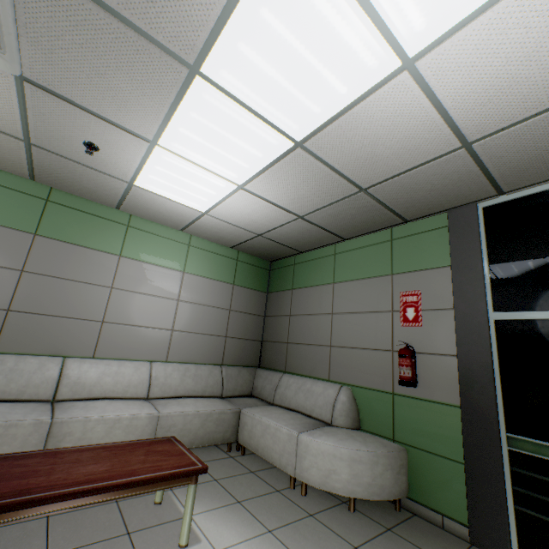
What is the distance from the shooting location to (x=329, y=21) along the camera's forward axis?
1552 mm

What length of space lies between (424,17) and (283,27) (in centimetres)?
77

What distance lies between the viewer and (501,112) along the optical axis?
1.99m

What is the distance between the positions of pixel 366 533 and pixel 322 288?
9.91 feet

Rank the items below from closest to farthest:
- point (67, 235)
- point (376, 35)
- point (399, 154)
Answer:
1. point (376, 35)
2. point (399, 154)
3. point (67, 235)

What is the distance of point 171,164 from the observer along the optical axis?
117 inches

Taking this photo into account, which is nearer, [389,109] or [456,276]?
[389,109]

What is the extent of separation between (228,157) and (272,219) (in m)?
1.35

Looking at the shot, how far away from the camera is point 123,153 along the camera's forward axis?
2873 mm

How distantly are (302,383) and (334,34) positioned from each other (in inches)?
158

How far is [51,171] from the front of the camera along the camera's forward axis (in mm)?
3371

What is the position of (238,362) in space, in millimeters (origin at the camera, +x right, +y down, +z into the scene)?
(-684, 1649, 5148)

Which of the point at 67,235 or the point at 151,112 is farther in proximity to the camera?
the point at 67,235

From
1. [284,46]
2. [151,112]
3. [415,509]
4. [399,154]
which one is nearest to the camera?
[284,46]

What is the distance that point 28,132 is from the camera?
2.73 metres

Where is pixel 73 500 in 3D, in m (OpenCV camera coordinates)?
(-1.25, 1.40, 1.70)

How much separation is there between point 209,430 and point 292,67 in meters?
4.11

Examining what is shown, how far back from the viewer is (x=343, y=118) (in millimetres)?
2176

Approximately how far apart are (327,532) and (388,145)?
3.41 m

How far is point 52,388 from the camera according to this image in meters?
3.27

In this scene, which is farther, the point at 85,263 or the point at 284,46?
the point at 85,263

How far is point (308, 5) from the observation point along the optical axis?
4.89 feet

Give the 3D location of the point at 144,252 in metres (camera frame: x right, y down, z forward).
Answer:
(-2.08, -0.35, 4.39)
